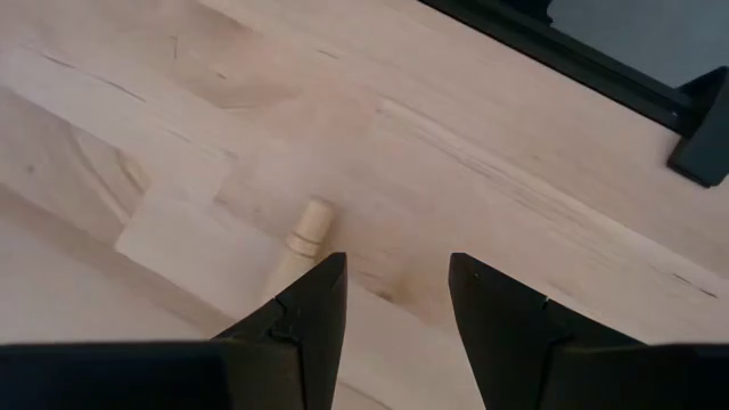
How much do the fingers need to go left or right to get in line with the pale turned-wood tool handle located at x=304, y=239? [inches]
Roughly 1.6 in left for the pale turned-wood tool handle located at x=304, y=239.
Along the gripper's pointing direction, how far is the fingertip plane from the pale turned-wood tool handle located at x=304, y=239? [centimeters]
About 6.2 cm along the axis.
